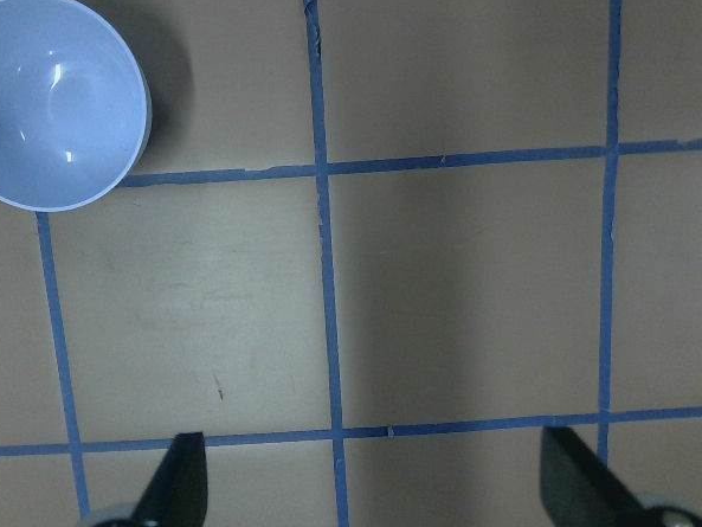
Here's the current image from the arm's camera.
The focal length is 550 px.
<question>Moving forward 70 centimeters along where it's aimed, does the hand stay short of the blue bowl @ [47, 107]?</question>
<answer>no</answer>
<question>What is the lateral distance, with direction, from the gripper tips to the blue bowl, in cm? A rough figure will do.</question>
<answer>24 centimeters left</answer>
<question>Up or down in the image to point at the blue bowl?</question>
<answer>up</answer>
